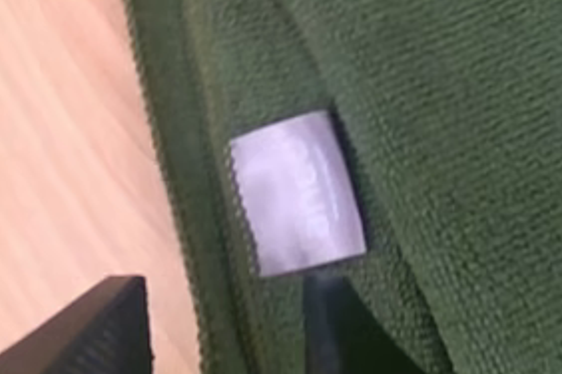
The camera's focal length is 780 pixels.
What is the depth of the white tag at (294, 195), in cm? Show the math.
Physical span ≈ 2.4 cm
Endpoints: (243, 210), (353, 179)
Apparent span = √((353 - 243)² + (210 - 179)²) = 114 px
Depth = focal length × physical span / apparent span = 780 × 2.4 / 114 = 16.4 cm
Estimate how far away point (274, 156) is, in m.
0.162
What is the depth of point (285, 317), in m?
0.157
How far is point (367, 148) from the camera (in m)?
0.159
